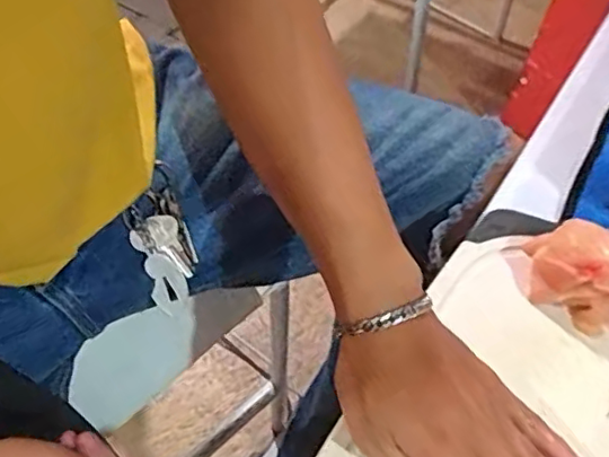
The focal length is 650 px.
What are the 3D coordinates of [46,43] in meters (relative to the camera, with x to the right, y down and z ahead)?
(-0.111, -0.078, 0.280)

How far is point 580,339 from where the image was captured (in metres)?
0.428

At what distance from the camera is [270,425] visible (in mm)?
890

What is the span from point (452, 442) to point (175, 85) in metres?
0.301

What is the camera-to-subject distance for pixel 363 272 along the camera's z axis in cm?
36.6

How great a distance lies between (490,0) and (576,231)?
145.1cm

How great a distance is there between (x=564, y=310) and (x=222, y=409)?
590mm

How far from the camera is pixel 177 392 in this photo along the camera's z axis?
35.78 inches

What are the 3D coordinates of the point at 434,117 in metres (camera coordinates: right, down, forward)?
(0.102, -0.086, 0.547)

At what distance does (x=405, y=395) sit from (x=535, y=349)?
117mm

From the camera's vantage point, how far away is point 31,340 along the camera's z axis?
39.8 centimetres

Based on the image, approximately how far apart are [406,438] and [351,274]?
9.2 cm

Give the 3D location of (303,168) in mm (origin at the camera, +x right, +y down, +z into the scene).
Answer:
(-2, -32, 368)

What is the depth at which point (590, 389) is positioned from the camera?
407mm

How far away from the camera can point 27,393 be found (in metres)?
0.391

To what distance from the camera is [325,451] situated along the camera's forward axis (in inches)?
14.56

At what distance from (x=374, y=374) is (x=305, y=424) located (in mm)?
390

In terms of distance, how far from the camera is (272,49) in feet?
1.192
